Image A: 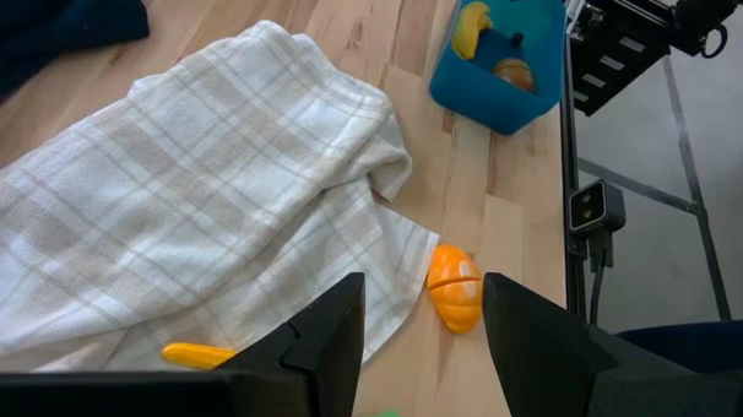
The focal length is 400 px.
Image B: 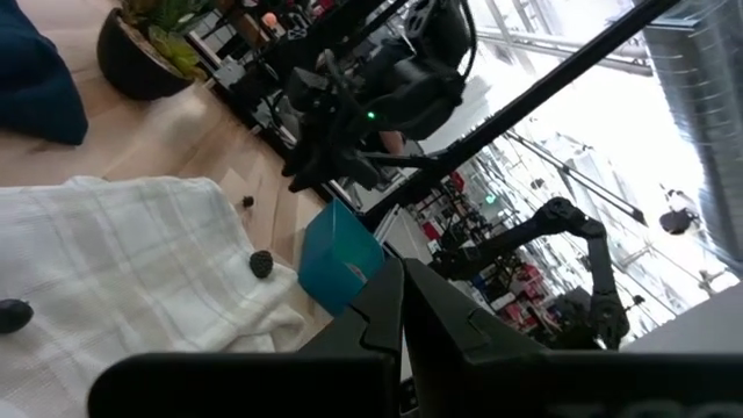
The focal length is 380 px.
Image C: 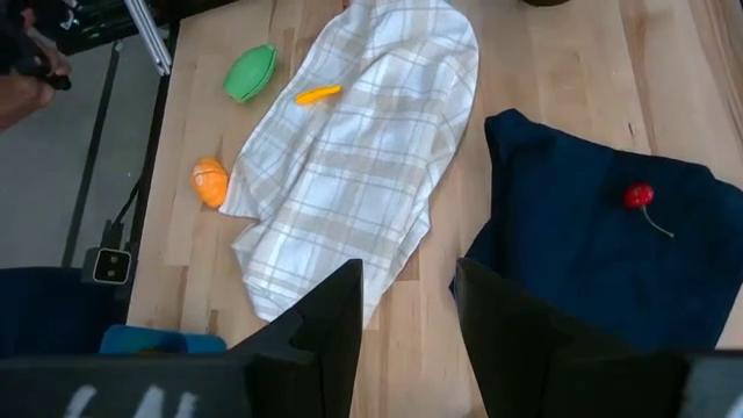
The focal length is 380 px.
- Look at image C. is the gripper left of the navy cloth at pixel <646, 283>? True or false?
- true
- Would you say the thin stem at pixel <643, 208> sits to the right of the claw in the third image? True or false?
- true
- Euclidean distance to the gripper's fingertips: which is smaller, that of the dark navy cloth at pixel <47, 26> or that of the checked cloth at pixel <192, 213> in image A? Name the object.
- the checked cloth
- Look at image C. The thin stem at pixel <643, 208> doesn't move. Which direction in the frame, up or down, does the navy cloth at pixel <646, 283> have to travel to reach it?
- up
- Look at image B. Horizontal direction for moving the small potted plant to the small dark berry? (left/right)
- right
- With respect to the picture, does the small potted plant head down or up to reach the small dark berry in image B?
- down
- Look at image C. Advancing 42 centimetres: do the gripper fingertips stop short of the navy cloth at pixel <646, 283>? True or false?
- false
